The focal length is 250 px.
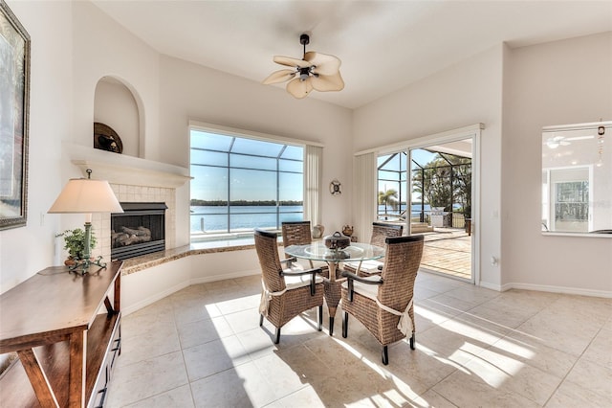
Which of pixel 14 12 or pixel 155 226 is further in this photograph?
pixel 155 226

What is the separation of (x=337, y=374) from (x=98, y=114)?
166 inches

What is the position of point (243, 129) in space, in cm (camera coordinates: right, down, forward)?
(-113, -134, 452)

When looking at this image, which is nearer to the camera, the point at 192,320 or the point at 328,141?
the point at 192,320

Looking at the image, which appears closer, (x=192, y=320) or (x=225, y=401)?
(x=225, y=401)

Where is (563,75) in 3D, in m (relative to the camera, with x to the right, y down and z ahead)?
(3.68, -1.84, 3.58)

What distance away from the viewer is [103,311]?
2641 mm

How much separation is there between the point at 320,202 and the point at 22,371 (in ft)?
15.6

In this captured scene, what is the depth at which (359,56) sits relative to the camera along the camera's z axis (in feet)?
12.9

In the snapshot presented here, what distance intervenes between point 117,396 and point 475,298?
3915 millimetres

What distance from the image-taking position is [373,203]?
562cm

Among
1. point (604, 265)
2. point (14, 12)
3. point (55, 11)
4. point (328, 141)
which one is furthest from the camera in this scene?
point (328, 141)

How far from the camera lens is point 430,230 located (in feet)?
15.4

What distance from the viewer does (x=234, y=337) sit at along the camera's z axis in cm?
241

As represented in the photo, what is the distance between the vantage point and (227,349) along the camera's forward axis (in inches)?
87.5

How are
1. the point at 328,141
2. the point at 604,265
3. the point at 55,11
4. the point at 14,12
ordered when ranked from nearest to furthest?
the point at 14,12 < the point at 55,11 < the point at 604,265 < the point at 328,141

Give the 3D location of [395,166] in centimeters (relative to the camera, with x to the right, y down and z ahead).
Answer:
(188, -80, 529)

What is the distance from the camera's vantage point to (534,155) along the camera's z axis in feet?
12.2

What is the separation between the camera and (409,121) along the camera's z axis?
192 inches

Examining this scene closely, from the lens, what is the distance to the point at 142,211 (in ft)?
11.2

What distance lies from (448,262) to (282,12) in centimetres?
478

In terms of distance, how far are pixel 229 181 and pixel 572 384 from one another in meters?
5.37

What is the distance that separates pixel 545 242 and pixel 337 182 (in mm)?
3698
